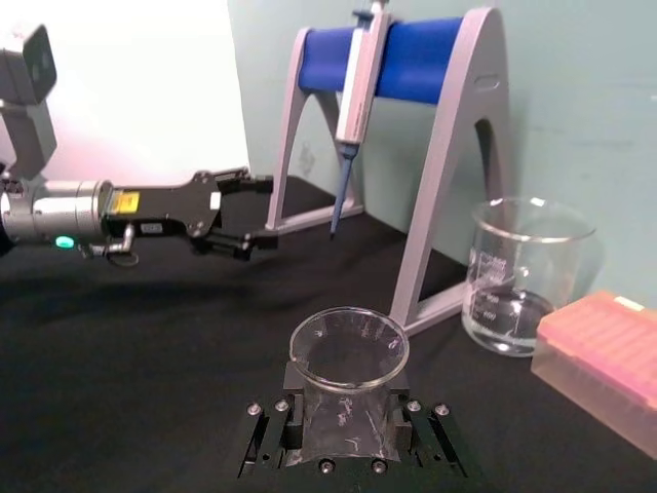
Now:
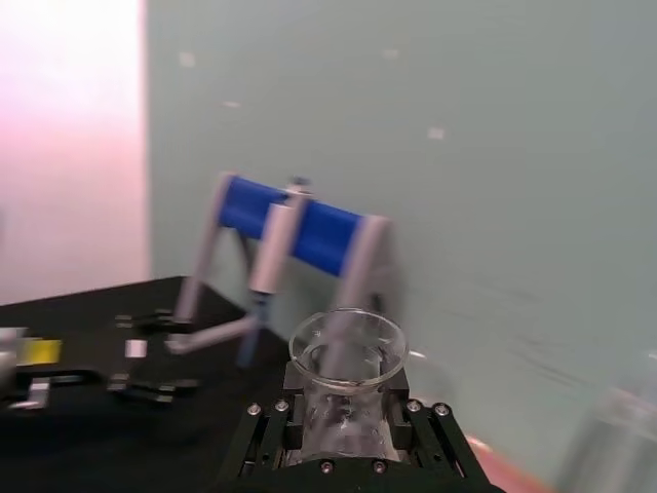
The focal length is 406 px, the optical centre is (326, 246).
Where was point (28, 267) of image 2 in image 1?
[144, 181]
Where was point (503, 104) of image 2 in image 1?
out of view
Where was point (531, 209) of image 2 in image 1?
out of view
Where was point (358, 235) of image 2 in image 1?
[458, 38]
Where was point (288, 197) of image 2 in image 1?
[367, 19]
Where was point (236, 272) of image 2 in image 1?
[328, 159]
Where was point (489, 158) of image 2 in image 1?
out of view
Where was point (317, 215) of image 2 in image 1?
[405, 36]
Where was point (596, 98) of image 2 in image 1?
out of view
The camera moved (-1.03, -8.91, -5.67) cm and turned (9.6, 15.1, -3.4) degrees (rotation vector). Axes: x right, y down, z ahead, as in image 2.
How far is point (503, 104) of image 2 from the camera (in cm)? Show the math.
Same point in image 1: out of view, so can't triangulate
Depth by eye ≈ 38.2 cm
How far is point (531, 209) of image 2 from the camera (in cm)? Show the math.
Same point in image 1: out of view, so can't triangulate
Depth by eye ≈ 37.6 cm
